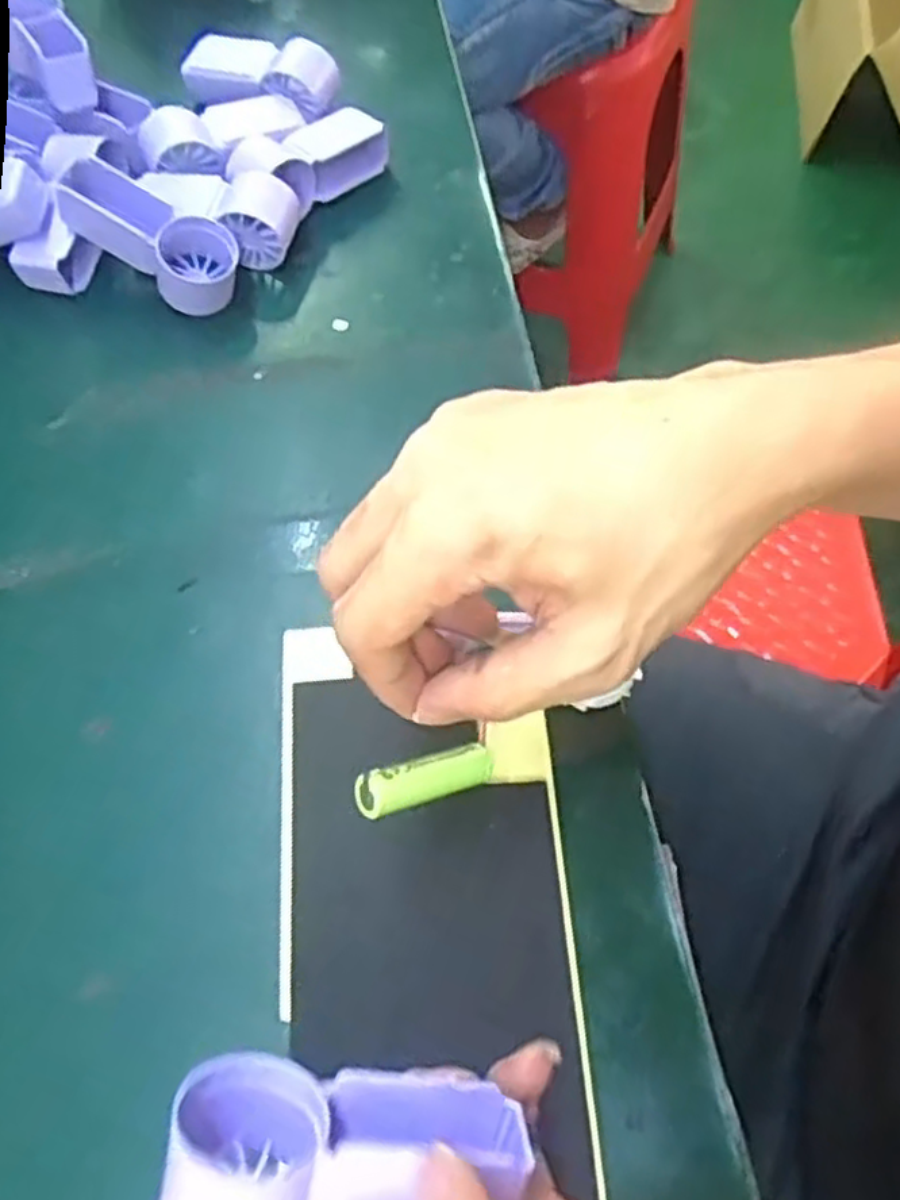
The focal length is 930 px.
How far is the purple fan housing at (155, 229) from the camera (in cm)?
48.1
